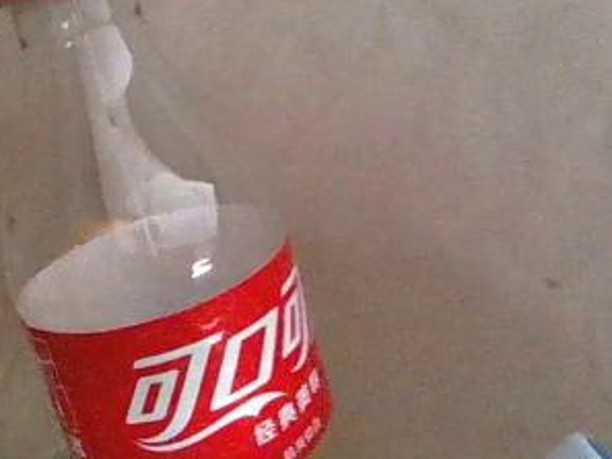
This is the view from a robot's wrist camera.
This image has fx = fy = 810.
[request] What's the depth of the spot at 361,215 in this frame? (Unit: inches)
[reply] About 8.9 inches.
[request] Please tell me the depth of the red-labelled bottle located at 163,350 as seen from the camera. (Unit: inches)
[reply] About 6.2 inches.
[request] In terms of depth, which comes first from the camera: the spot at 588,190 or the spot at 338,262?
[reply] The spot at 588,190.
